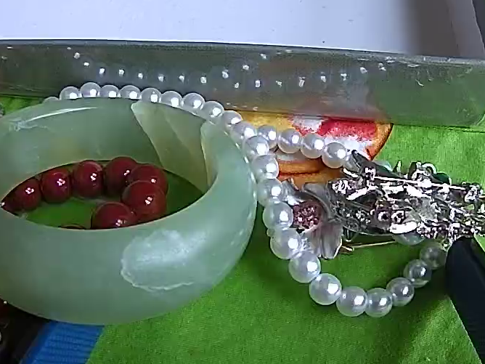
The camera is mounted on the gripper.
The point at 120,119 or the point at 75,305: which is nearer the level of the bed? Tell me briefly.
The point at 120,119 is lower.
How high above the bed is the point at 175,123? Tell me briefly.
Its height is 0.017 m.
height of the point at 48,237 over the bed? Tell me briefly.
Its height is 0.046 m.
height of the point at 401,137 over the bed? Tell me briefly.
It's 0.000 m up.
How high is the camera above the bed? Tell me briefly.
It's 0.116 m up.
